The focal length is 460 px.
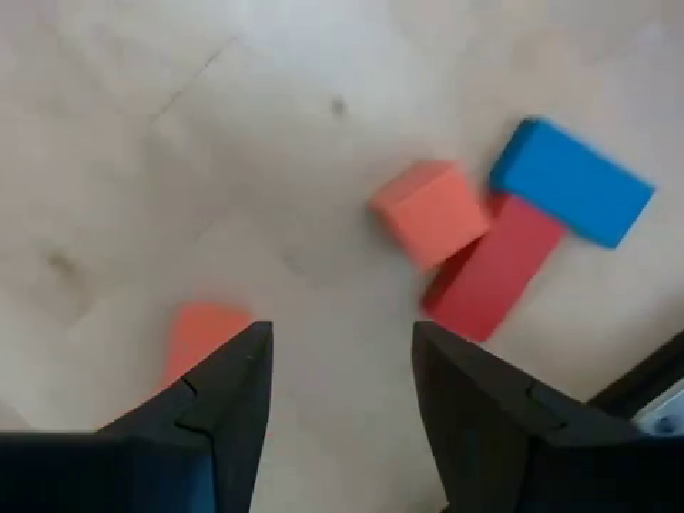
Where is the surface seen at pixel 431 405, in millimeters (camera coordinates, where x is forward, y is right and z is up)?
(95, 18, -30)

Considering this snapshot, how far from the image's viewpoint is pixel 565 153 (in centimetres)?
18.6

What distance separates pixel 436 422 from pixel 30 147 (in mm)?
175

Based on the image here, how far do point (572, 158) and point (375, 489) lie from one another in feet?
0.587

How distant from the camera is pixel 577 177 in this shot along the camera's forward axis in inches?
7.45

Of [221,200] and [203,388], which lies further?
[221,200]

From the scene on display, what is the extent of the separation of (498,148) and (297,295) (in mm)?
103

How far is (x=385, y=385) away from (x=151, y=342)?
0.109 meters

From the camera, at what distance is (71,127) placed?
6.63 inches

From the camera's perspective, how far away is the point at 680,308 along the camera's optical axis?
230 mm

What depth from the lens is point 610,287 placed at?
222 mm

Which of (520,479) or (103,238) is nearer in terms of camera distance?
(520,479)

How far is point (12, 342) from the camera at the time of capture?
18.9cm

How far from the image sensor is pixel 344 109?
0.597ft

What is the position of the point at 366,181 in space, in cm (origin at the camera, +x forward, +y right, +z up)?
(19.2, 1.0, 3.0)

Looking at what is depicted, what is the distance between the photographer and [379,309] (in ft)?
0.685

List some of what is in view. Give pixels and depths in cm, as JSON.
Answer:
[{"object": "red bar", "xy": [495, 268], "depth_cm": 19.6}, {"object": "blue block", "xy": [574, 181], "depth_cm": 19.0}, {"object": "salmon cube", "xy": [432, 213], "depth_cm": 16.9}]

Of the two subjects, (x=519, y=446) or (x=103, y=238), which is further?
(x=103, y=238)
